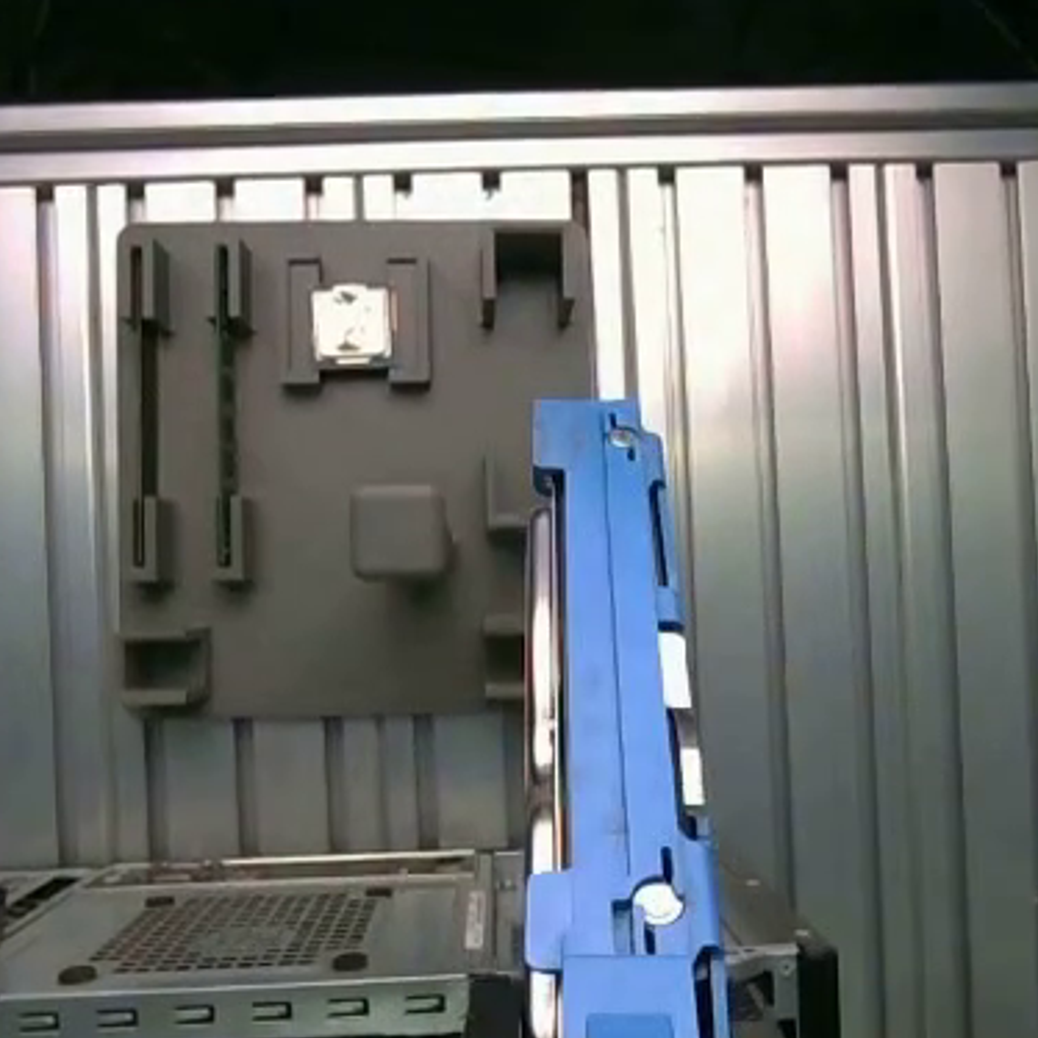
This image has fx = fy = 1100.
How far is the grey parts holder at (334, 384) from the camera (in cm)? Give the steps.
Actual size ≈ 21.4 cm
Opposite edges: (355, 226), (355, 714)
Apparent size = 714 - 226 = 488 px
Depth = focal length * actual size / apparent size = 1100 * 21.4 / 488 = 48.2 cm
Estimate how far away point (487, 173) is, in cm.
49.4
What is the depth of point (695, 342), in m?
0.496
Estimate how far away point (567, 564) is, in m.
0.191
